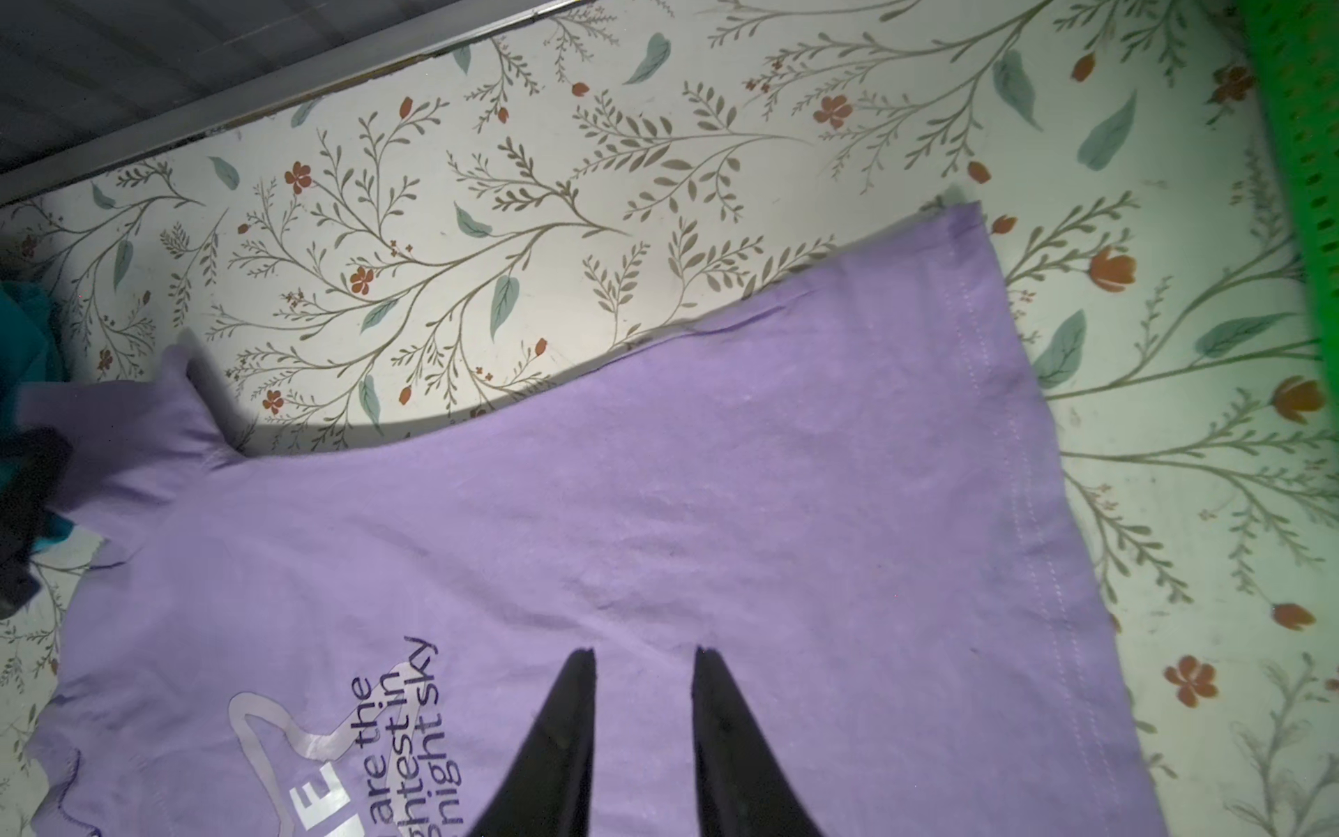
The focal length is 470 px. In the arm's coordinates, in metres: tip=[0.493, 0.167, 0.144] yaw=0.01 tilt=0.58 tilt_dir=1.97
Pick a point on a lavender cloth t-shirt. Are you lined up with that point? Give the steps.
Lavender cloth t-shirt: at (788, 492)
Going straight down, the gripper lands at: (708, 542)
Error right in the image ~ 0.037 m
Error up in the image ~ 0.023 m
Image right, in the arm's axes = (cos(yaw), sin(yaw)) = (cos(0.01), sin(0.01)) = (1.000, 0.010)
Image up, in the arm's axes = (-sin(yaw), cos(yaw)) = (-0.010, 1.000)
Move = error right * image right + error up * image up = 0.037 * (1.000, 0.010) + 0.023 * (-0.010, 1.000) = (0.037, 0.023) m
New position = tip + move = (0.493, 0.167) + (0.037, 0.023) = (0.530, 0.190) m
Distance to move = sqrt(0.037**2 + 0.023**2) = 0.044 m
Lined up (within 0.02 m)? 0.044 >= 0.02, so no
